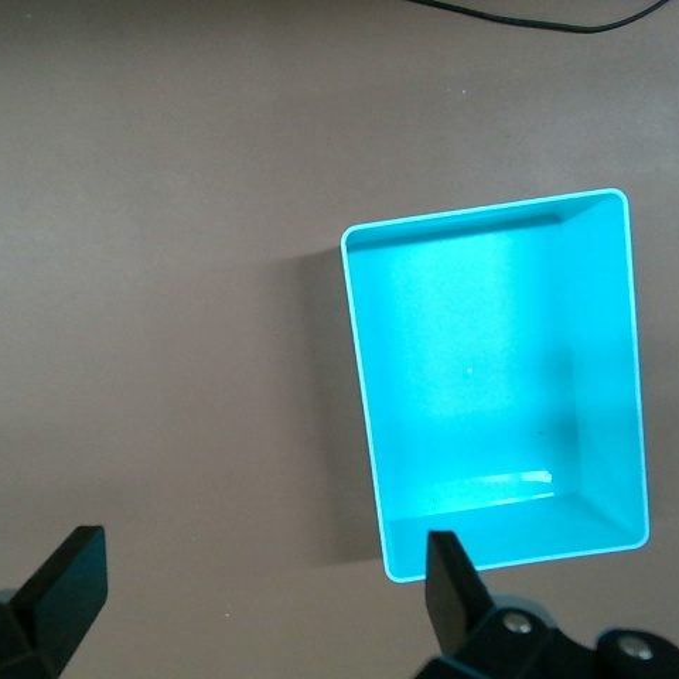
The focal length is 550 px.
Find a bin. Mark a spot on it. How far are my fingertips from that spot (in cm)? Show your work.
Where the fingertips would meet: pixel (271, 541), depth: about 16.4 cm
Bin: pixel (488, 384), depth: about 58.2 cm
Ahead = object depth - fingertip depth = 58.2 - 16.4 = 41.8 cm
Right of the fingertips: about 20.3 cm
Down from the fingertips: about -1.5 cm
Total distance = sqrt(ahead^2 + right^2 + down^2) = sqrt(41.8^2 + 20.3^2 + (-1.5)^2) = 46.5 cm
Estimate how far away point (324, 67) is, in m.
0.54
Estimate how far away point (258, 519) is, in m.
0.60
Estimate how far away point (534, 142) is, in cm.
55.4
